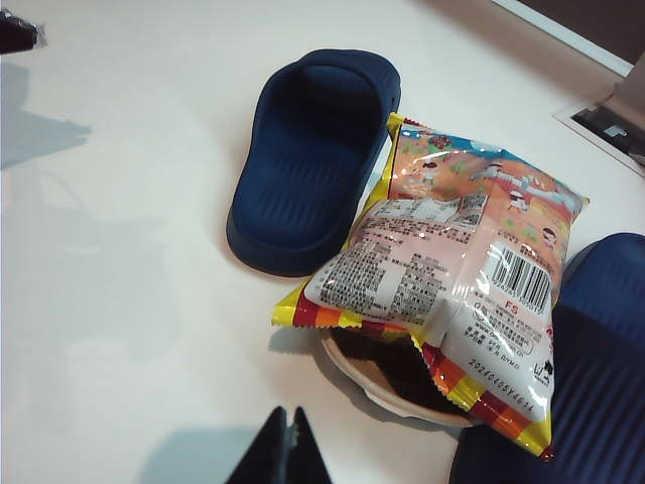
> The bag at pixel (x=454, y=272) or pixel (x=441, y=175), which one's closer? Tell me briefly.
The bag at pixel (x=454, y=272) is in front.
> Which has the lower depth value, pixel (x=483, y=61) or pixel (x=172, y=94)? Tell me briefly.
Pixel (x=172, y=94) is nearer the lens.
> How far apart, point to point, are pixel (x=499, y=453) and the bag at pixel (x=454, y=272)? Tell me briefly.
Looks like 98mm.
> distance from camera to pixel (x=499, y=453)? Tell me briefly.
It's roughly 232mm from the lens.
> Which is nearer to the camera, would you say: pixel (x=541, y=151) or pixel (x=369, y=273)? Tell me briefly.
Closer: pixel (x=369, y=273)
